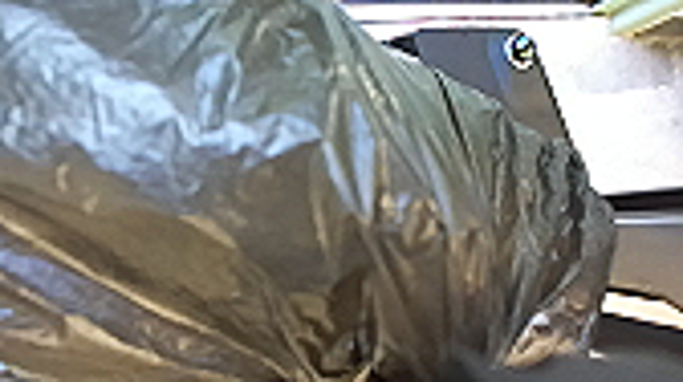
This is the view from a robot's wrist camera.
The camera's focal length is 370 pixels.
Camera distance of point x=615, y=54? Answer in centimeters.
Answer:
~115.3 centimetres
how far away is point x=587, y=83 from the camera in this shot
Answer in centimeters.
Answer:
~110.0 centimetres
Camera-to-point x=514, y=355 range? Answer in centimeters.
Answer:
~14.7 centimetres
